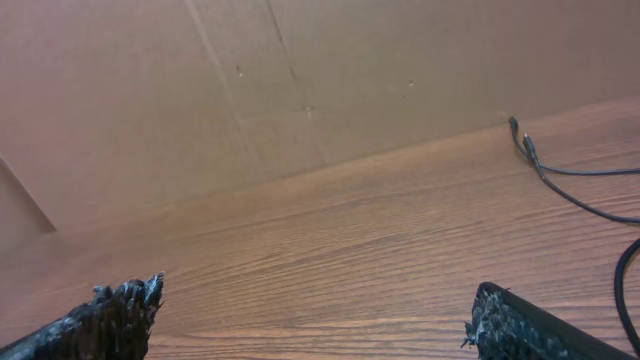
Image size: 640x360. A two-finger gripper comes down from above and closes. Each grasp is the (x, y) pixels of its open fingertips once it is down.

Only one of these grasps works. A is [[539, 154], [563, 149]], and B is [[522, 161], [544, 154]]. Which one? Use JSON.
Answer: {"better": "B", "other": "misses"}

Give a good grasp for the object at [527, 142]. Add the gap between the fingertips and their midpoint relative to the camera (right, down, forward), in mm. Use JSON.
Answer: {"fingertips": [[520, 159], [543, 154]], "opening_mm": 28, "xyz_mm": [287, -28, 430]}

